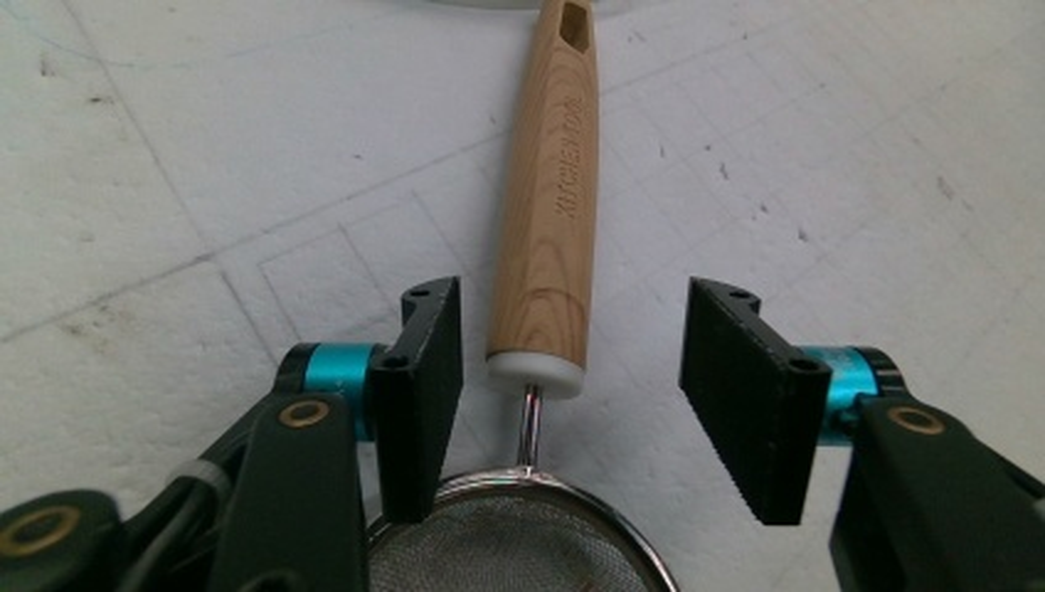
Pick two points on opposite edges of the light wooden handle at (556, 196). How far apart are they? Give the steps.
Actual span ≈ 2.1 cm
Endpoints: (507, 192), (595, 200)
Span in pixels = √((595 − 507)² + (200 − 192)²) = 88 px
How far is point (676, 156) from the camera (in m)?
0.160
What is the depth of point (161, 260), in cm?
10.8
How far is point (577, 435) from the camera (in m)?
0.116
